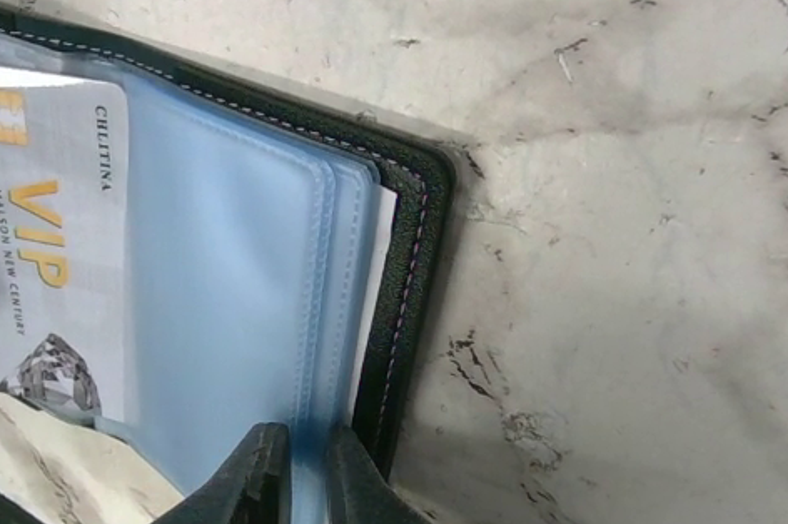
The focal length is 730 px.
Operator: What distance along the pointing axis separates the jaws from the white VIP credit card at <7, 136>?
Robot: 2.1 in
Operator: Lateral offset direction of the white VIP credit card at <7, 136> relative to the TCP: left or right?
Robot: left
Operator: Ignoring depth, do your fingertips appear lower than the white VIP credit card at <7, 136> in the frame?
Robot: yes
